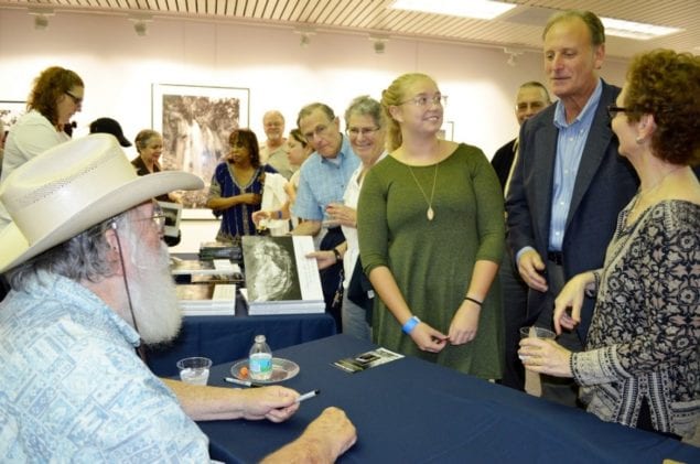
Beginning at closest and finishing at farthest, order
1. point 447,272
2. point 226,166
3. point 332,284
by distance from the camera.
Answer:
point 447,272, point 332,284, point 226,166

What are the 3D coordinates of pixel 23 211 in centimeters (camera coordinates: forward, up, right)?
(108, 4, -63)

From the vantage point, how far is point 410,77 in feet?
7.53

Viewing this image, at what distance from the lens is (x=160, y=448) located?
0.91m

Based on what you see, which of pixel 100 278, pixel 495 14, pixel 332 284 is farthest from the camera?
pixel 495 14

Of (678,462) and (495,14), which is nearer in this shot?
(678,462)

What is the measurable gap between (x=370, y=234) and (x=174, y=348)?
944mm

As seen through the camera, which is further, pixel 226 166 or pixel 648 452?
pixel 226 166

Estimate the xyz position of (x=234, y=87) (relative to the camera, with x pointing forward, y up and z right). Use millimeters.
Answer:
(6922, 1789, -1434)

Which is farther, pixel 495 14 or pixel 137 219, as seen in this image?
pixel 495 14

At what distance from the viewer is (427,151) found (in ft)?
7.54

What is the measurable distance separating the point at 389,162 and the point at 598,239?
0.86m

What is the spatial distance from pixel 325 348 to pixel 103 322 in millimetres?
914

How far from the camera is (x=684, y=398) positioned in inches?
55.6

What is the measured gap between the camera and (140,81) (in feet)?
21.9

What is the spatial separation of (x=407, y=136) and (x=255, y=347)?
111cm

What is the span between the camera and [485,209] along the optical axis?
2.24 metres

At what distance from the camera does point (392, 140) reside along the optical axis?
8.38 feet

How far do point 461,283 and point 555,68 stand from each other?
3.10 ft

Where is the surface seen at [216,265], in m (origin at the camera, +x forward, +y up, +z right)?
(3.12, -0.18, -0.75)

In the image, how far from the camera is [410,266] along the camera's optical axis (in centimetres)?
221

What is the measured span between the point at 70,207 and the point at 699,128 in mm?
1503

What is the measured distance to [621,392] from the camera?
1451 millimetres
